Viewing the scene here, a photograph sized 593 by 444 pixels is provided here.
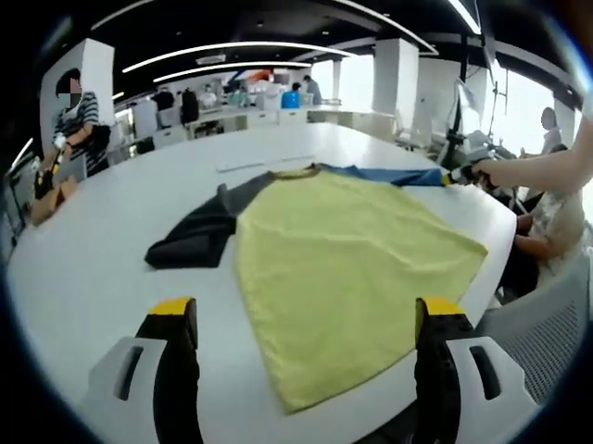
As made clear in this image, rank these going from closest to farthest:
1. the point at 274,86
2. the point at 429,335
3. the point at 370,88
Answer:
the point at 429,335 < the point at 274,86 < the point at 370,88

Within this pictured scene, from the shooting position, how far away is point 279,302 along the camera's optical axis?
0.668ft

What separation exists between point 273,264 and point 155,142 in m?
2.458

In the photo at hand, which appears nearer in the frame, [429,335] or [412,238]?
[429,335]

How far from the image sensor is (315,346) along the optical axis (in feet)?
0.531

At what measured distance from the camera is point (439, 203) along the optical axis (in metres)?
0.377

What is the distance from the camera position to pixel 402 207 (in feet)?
1.139

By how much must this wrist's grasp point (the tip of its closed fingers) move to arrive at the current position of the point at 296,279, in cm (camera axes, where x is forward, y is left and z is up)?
(10.3, 0.6, -2.3)

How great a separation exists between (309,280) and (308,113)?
8.642 ft

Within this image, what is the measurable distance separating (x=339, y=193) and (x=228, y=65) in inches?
247.35

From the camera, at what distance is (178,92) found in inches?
159.86

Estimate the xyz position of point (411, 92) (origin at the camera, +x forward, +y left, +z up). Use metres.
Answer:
(3.041, -2.257, 2.647)

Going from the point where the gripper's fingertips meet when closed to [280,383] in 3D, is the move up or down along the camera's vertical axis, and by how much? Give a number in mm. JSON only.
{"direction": "down", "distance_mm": 97}

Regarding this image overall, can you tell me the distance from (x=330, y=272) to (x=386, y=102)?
167.29 inches

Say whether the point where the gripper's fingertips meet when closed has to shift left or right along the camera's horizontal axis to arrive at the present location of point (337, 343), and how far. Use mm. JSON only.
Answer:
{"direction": "right", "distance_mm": 35}

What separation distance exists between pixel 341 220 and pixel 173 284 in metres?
0.271

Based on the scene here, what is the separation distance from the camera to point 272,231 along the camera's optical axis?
29.4 centimetres

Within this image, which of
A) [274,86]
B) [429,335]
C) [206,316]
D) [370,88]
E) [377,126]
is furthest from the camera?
[370,88]

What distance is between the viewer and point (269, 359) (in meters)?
0.150

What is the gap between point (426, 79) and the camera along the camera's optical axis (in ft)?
9.509

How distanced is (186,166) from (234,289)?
496 mm

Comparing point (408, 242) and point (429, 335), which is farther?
point (408, 242)

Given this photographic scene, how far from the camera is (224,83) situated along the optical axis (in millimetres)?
4460

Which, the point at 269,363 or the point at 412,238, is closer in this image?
the point at 269,363

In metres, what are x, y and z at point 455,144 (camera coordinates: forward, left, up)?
(0.646, -0.683, 0.335)

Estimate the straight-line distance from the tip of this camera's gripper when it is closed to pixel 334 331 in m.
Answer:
0.088

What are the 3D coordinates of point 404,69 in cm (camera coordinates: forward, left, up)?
(270.2, -200.8, 299.5)
